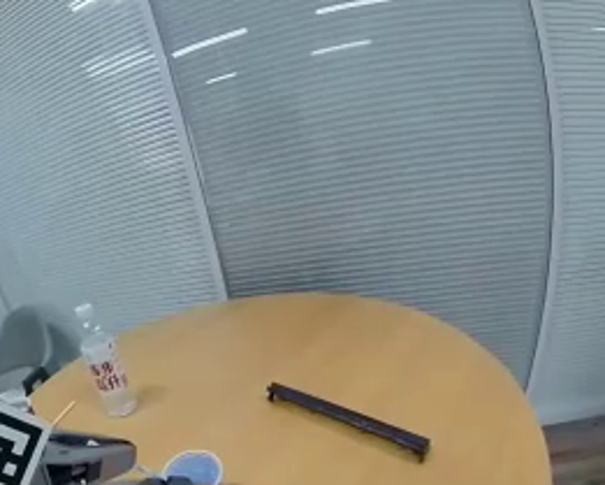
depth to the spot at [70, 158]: 1.06 metres
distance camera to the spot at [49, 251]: 1.15 metres
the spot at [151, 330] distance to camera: 0.90 metres
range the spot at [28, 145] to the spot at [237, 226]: 0.85 metres
